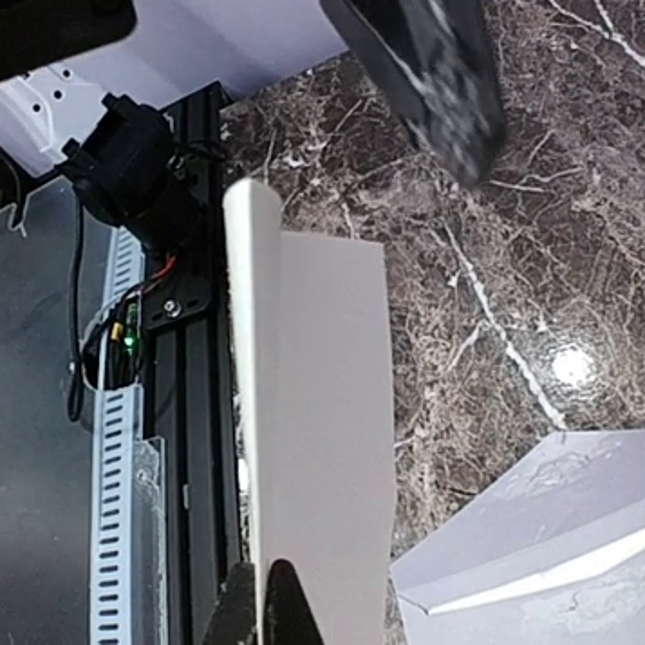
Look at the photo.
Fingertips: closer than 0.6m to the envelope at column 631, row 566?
yes
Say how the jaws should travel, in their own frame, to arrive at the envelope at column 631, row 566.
0.190m to the right, 0.159m down and 0.103m forward
